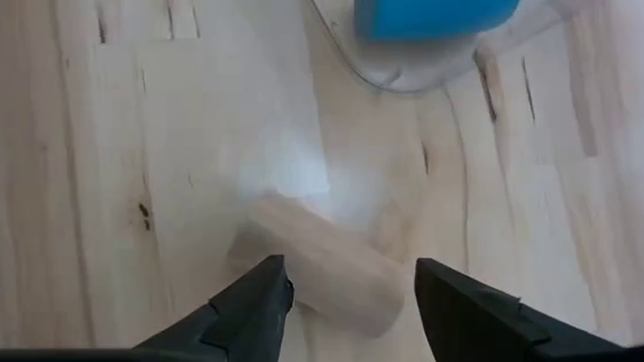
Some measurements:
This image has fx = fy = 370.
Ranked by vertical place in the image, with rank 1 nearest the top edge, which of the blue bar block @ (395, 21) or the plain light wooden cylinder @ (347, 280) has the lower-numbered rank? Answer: The blue bar block.
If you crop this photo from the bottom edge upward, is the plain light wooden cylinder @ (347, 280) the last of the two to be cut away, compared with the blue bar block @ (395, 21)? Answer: No.
